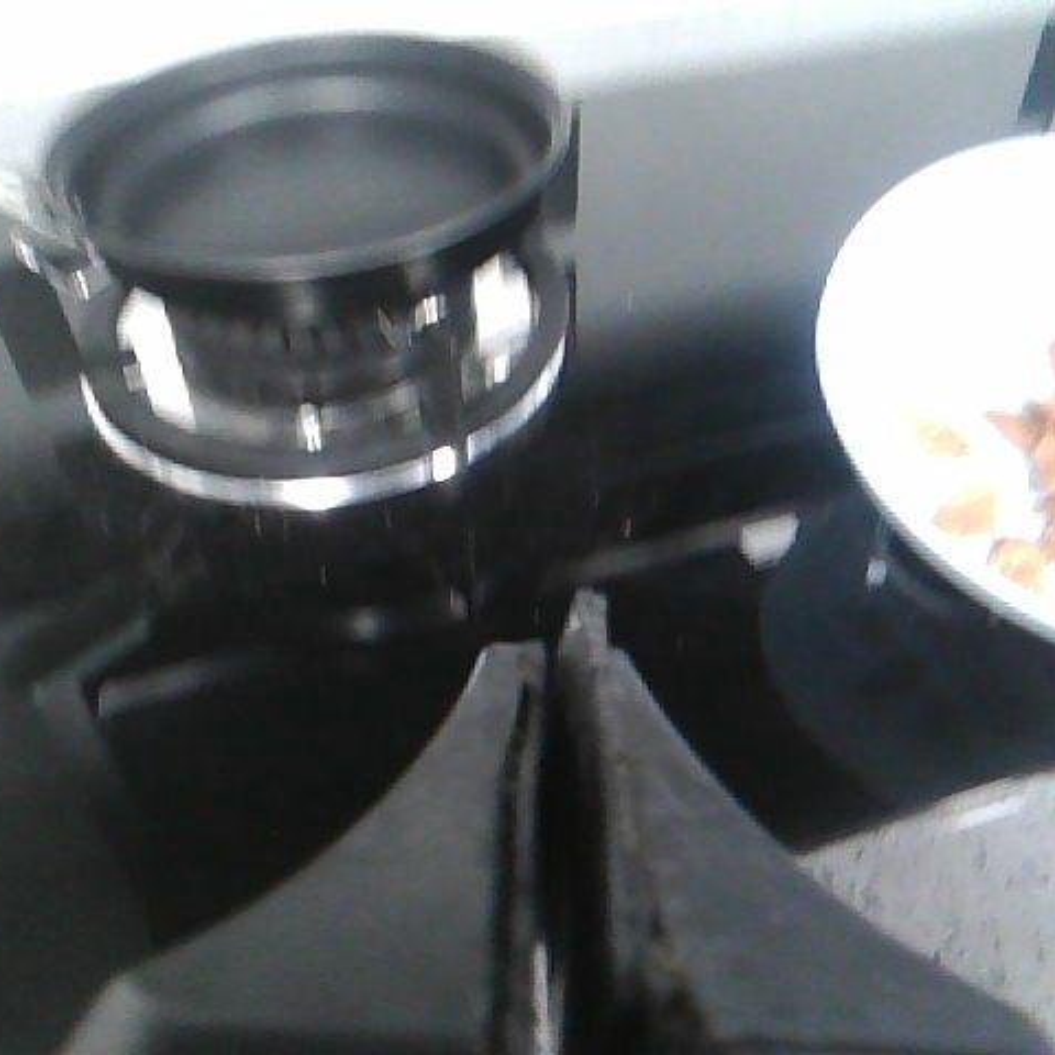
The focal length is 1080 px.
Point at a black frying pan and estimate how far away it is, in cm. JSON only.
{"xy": [293, 181], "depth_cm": 37.9}
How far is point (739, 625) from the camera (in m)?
0.314
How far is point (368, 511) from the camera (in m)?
0.347
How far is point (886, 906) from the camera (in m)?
0.257
